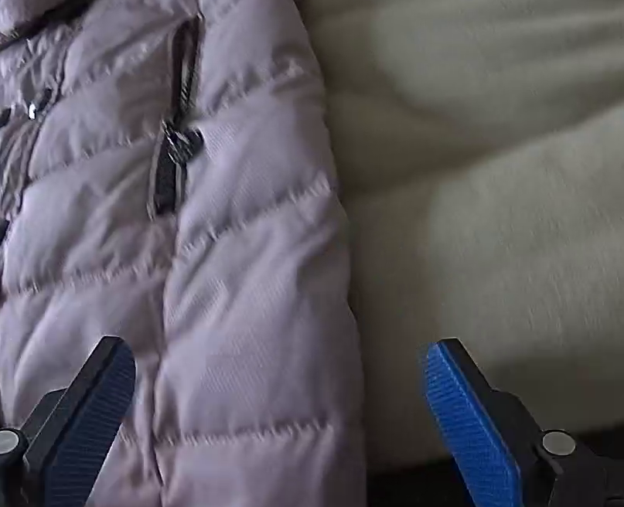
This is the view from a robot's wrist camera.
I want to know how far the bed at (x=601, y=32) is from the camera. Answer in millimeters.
Roughly 160 millimeters from the viewpoint.

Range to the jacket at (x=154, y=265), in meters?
0.186 meters.

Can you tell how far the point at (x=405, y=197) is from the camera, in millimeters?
The camera is 172 millimeters from the point at (x=405, y=197).

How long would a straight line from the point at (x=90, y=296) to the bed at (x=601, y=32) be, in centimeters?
Roughly 25.1 centimeters.

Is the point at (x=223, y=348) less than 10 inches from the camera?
yes

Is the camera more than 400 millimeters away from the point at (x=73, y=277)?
no

